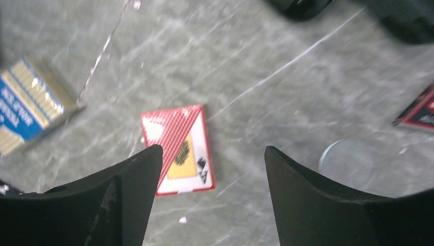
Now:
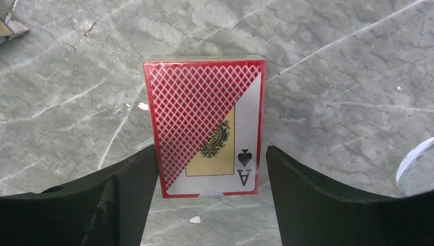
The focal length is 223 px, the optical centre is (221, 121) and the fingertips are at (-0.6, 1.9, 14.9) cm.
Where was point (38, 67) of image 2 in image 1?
[88, 123]
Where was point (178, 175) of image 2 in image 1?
[163, 179]
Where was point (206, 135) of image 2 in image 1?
[175, 151]
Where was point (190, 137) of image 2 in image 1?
[166, 154]
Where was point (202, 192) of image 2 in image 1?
[179, 190]
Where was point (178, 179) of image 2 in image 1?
[163, 182]
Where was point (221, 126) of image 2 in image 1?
[184, 144]
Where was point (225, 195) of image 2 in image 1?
[194, 191]
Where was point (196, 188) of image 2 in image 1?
[175, 187]
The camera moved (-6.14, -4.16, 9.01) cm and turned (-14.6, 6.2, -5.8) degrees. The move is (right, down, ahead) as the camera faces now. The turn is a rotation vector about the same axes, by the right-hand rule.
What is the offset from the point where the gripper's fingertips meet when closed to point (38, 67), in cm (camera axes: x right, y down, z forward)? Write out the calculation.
Same point in image 1: (88, 123)
Lens distortion: small, but the parallax is too slight for a reliable depth
Depth ≈ 13.1 cm
Right of the camera ≈ -10.9 cm
Down from the camera ≈ -3.2 cm
From the fingertips = (right, down, depth) - fingertips = (-10.9, -3.2, 13.1) - (-0.6, 1.9, 14.9) = (-10.3, -5.1, -1.8) cm
Is that point where the fingertips would close? no
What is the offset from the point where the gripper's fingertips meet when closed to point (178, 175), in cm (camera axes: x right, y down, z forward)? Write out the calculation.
Same point in image 1: (163, 179)
Lens distortion: small
Without the rotation = (163, 179) rotated by (14.6, -6.2, 5.8) degrees = (136, 115)
Shift in y = 115 - 175 = -60 px
Pixels from centre = 115 - 121 = -6 px
Depth = (focal length × move down - pixels from centre × move ahead) / shift = (223 × (-4.16) - (-6) × 9.01) / (-60) = (-927.68 - (-54.06)) / (-60) = -873.62 / (-60) = 14.6 cm
Right of the camera = (x - centre x) × depth / focal length = (178 - 221) × 14.6 / 223 = -2.8 cm
Down from the camera = (y - centre y) × depth / focal length = (175 - 121) × 14.6 / 223 = 3.5 cm
From the fingertips = (right, down, depth) - fingertips = (-2.8, 3.5, 14.6) - (-0.6, 1.9, 14.9) = (-2.2, 1.6, -0.3) cm
Is that point where the fingertips would close? maybe
